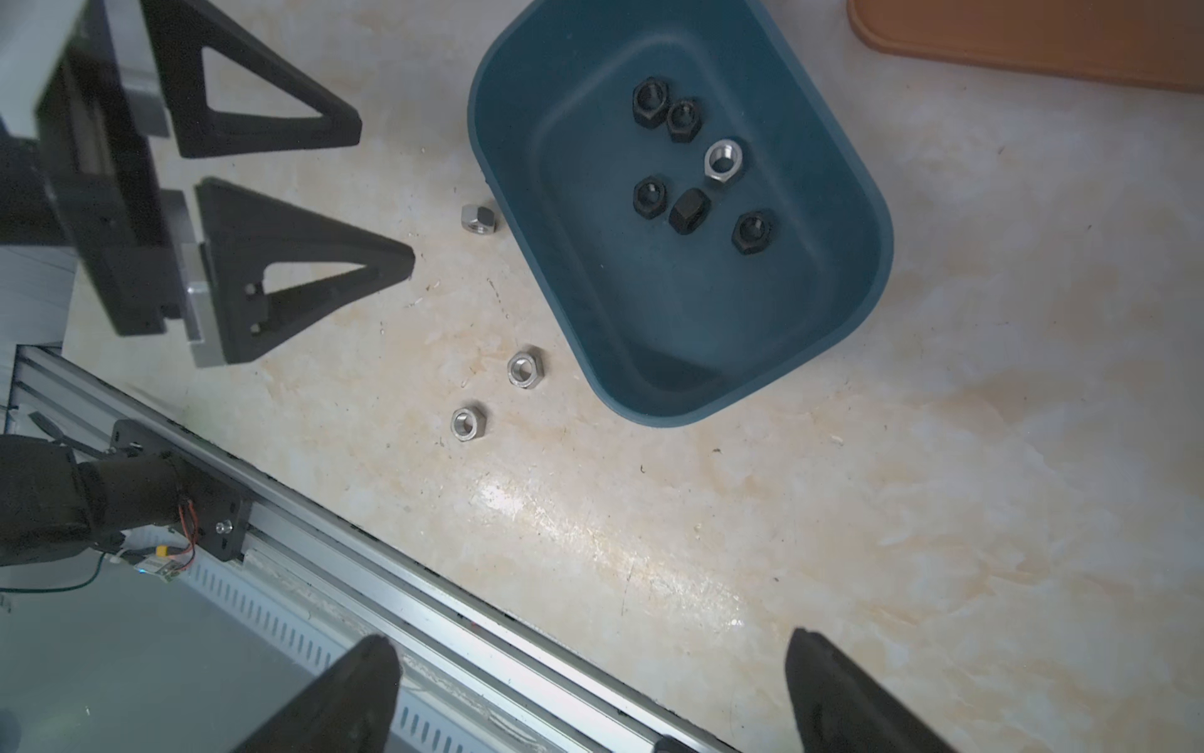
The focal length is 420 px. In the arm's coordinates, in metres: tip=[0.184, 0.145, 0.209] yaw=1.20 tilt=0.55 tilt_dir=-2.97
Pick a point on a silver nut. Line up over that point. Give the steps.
Silver nut: at (524, 369)
Spot straight below the gripper: (685, 483)
Gap right in the image: about -0.120 m
Gap up in the image: about 0.072 m
Image right, in the arm's axes = (cos(yaw), sin(yaw)) = (cos(1.20), sin(1.20)) = (0.362, 0.932)
Image up, in the arm's axes = (-sin(yaw), cos(yaw)) = (-0.932, 0.362)
Move = gap right * image right + gap up * image up = -0.120 * (0.362, 0.932) + 0.072 * (-0.932, 0.362) = (-0.111, -0.086) m
Goal = tip + move = (0.184, 0.145) + (-0.111, -0.086) = (0.073, 0.059) m
Distance to move = sqrt((-0.111)^2 + (-0.086)^2) = 0.140 m
Lined up to begin with (within 0.02 m)? 0.140 >= 0.02, so no
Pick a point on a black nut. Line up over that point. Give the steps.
Black nut: at (691, 208)
Spot straight below the gripper: (685, 483)
Gap right in the image: about 0.005 m
Gap up in the image: about 0.163 m
Image right, in the arm's axes = (cos(yaw), sin(yaw)) = (cos(1.20), sin(1.20)) = (0.362, 0.932)
Image up, in the arm's axes = (-sin(yaw), cos(yaw)) = (-0.932, 0.362)
Move = gap right * image right + gap up * image up = 0.005 * (0.362, 0.932) + 0.163 * (-0.932, 0.362) = (-0.150, 0.064) m
Goal = tip + move = (0.184, 0.145) + (-0.150, 0.064) = (0.034, 0.209) m
Distance to move = sqrt((-0.150)^2 + 0.064^2) = 0.163 m
Lined up to begin with (within 0.02 m)? 0.163 >= 0.02, so no
